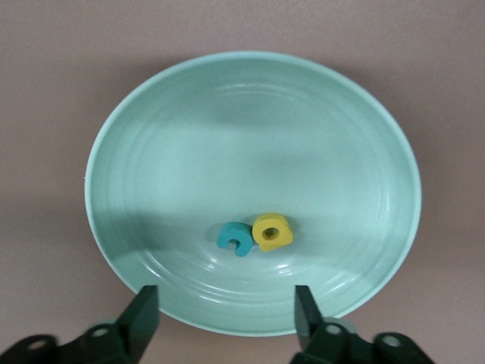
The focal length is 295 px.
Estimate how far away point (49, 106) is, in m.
0.177
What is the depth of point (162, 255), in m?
0.214
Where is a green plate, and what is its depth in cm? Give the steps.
Position in the image: (250, 129)
Opposite edges: (85, 194), (420, 194)
Size in pixels = 420 - 85 = 335 px
Actual size ≈ 19.1 cm
Distance = focal length × actual size / size in pixels = 295 × 19.1 / 335 = 16.8 cm
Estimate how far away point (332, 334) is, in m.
0.107
